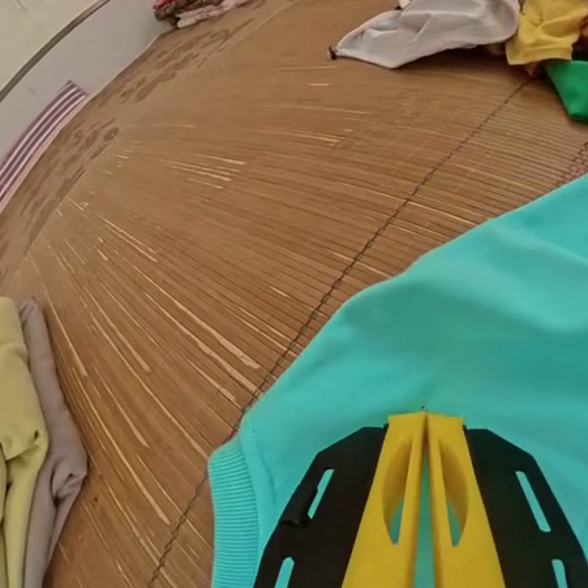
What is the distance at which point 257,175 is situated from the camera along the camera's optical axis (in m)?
0.364

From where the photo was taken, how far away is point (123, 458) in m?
0.261

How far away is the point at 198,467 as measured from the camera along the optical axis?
21.8 cm

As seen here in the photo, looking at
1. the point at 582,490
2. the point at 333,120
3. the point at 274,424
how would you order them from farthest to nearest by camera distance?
the point at 333,120 → the point at 274,424 → the point at 582,490

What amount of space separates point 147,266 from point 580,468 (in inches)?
15.17

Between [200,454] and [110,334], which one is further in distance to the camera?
[110,334]

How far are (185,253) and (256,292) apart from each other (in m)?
0.111

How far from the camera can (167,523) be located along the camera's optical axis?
211mm

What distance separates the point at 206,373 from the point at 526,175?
0.257m

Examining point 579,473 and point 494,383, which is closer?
point 579,473

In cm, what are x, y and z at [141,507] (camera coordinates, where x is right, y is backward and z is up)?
(-11.9, -22.9, -13.5)

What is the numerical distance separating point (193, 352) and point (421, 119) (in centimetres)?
26.7

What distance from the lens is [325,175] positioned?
0.315 meters

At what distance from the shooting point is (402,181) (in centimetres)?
26.9

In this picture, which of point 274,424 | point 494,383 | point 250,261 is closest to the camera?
point 494,383

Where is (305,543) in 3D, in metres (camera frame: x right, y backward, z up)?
(-0.001, -0.069, -0.053)

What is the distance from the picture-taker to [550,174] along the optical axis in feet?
0.707

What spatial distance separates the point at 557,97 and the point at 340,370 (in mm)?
313

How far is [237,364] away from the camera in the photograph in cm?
24.3

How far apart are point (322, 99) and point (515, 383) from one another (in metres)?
0.379

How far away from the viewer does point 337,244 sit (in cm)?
25.8

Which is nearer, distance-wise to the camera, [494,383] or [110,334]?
[494,383]

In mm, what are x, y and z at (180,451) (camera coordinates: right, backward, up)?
(-81, -232, -96)
